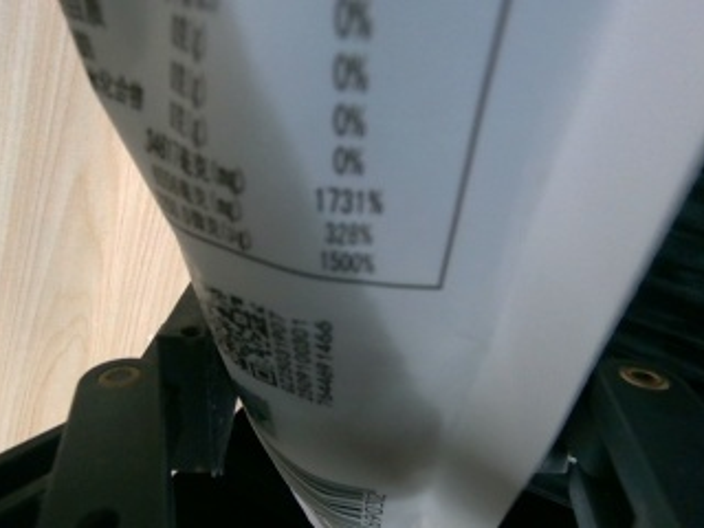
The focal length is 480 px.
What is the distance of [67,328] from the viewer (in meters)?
0.22

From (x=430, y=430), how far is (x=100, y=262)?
205 mm

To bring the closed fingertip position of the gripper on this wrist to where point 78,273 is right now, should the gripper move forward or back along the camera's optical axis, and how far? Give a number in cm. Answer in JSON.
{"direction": "forward", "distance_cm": 10.1}

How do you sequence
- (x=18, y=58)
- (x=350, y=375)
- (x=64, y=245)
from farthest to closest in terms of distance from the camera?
(x=64, y=245) → (x=18, y=58) → (x=350, y=375)

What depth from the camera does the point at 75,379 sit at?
0.792 feet

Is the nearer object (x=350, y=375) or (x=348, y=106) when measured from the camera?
(x=348, y=106)

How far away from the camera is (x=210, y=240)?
59 millimetres

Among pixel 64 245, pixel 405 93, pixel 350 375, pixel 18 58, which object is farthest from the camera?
pixel 64 245

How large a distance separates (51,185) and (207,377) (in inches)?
5.94

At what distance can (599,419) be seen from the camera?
74 millimetres

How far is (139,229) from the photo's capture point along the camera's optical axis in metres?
0.25

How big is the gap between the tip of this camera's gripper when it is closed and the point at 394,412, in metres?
0.04

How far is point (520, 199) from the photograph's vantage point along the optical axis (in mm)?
55

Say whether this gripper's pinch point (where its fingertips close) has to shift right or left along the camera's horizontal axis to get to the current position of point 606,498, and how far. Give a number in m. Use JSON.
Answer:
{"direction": "right", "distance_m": 0.039}

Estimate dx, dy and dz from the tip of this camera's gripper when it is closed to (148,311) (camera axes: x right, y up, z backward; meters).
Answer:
(-0.124, -0.023, -0.174)

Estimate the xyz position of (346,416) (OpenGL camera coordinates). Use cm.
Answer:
(-0.1, -2.4, -7.5)

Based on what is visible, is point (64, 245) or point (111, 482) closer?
point (111, 482)

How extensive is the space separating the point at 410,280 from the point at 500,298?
13 mm

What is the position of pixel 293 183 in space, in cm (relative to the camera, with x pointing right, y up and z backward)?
(-0.6, 0.9, -5.1)

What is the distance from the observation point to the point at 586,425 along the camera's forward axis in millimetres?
77

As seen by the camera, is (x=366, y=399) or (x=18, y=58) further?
(x=18, y=58)

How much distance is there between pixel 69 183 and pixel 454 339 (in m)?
0.19

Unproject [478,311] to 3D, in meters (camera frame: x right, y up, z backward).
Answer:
(0.016, -0.006, -0.064)

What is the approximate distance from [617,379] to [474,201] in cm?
4.1

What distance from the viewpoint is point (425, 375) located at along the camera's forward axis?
0.227 ft

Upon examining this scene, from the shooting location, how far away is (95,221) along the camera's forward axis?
21.3cm

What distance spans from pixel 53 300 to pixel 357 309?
0.654 feet
